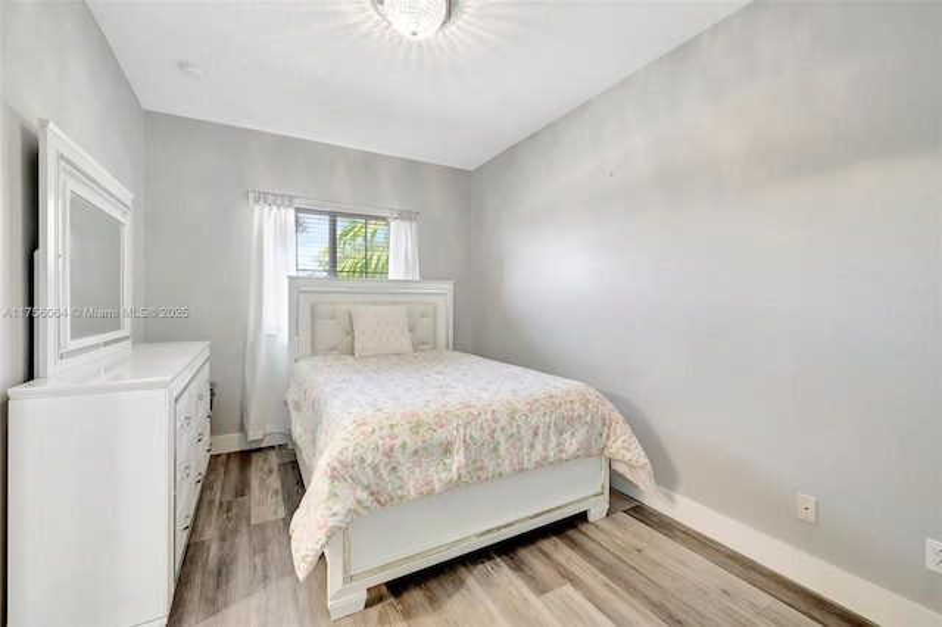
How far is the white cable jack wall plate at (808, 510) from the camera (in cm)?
165.7
